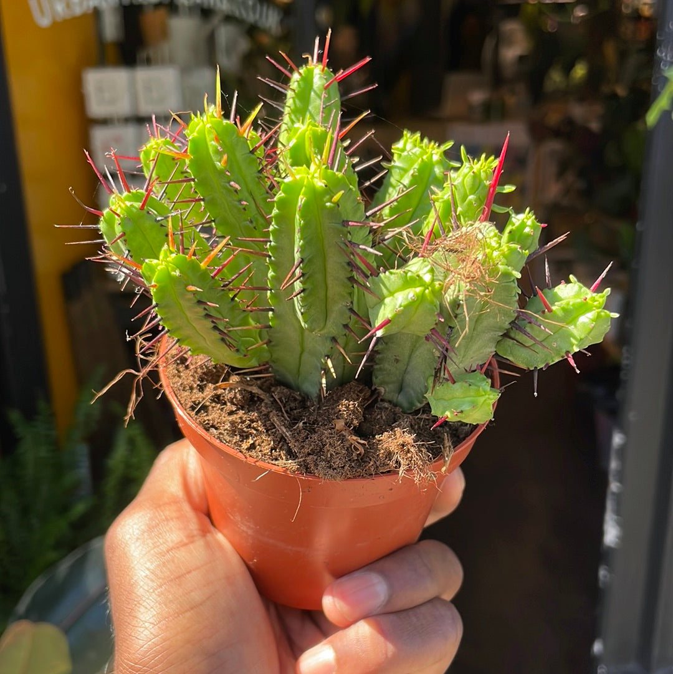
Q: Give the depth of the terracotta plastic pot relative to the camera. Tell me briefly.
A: Somewhere near 29.8 centimetres.
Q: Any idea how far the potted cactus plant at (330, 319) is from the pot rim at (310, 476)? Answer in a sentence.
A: They're about 4.8 centimetres apart.
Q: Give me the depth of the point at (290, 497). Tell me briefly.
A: 29.3 centimetres from the camera.
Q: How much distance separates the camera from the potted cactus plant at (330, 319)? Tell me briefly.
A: Estimated at 27.5 centimetres.
